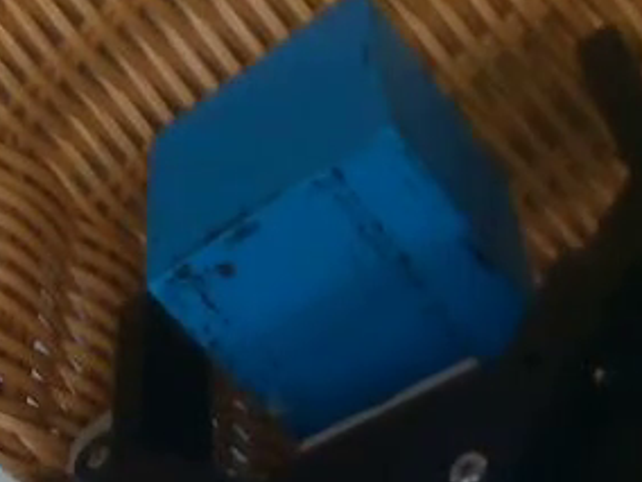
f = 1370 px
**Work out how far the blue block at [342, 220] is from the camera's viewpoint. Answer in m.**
approximately 0.214 m

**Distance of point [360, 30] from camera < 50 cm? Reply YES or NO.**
YES

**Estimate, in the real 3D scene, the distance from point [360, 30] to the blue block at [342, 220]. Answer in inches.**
approximately 1.6 in

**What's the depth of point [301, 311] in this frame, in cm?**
approximately 22.2 cm

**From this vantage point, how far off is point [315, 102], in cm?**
approximately 22.7 cm

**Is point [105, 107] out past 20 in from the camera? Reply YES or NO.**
NO

